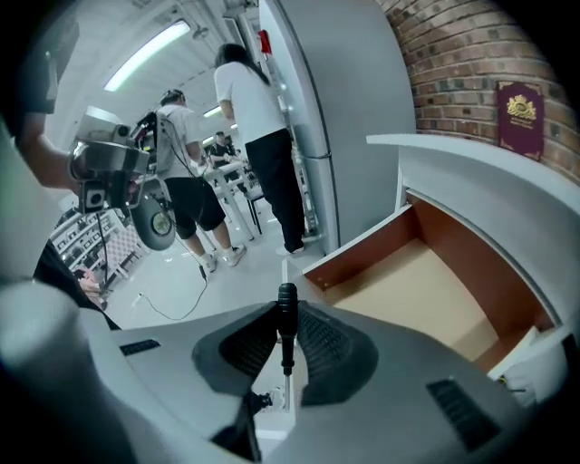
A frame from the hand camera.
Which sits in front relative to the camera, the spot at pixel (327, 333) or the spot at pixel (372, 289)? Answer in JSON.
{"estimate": "spot at pixel (327, 333)"}

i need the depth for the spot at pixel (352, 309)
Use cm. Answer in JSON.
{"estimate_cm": 25.6}

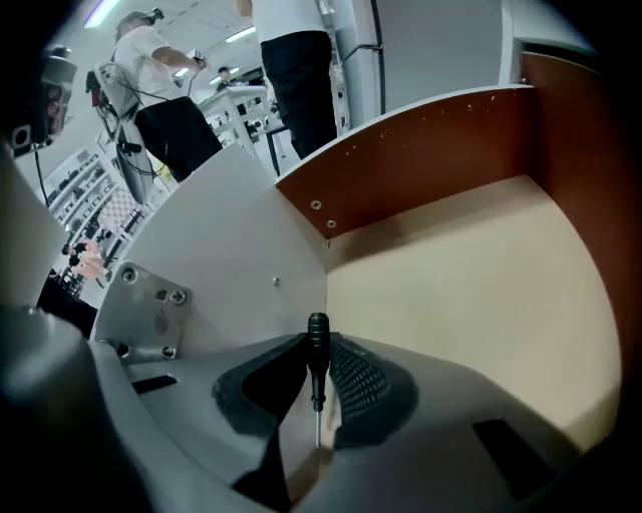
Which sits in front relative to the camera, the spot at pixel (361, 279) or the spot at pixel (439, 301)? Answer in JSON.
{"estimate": "spot at pixel (439, 301)"}

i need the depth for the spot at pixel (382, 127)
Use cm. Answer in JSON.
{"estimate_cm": 8.9}

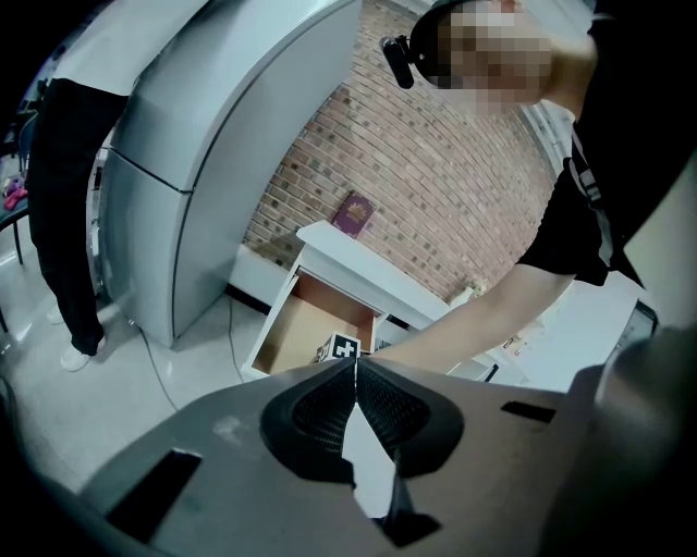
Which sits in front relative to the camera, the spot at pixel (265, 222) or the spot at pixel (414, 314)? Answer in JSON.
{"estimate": "spot at pixel (414, 314)"}

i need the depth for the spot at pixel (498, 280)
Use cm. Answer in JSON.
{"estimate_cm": 114.7}

